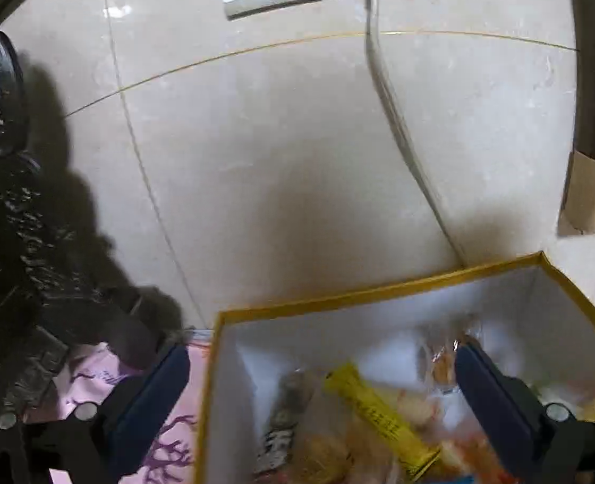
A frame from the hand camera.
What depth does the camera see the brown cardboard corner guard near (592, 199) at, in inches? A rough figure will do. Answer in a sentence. Measured from the camera, the brown cardboard corner guard near (592, 199) is 9 in away.
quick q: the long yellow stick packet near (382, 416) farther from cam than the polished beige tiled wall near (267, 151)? no
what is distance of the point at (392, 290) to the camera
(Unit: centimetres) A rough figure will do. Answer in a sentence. The estimated depth of the point at (392, 290) from the camera is 27 cm.
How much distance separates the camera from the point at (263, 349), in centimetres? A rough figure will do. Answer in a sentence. In camera coordinates, the point at (263, 349) has a depth of 30 cm.
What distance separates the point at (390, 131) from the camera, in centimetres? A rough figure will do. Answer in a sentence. Looking through the camera, the point at (390, 131) is about 28 cm away.
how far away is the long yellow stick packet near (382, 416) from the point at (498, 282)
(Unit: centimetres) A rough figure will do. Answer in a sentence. Measured in 3D, the distance from the point at (498, 282) to the long yellow stick packet near (382, 416) is 17 cm.
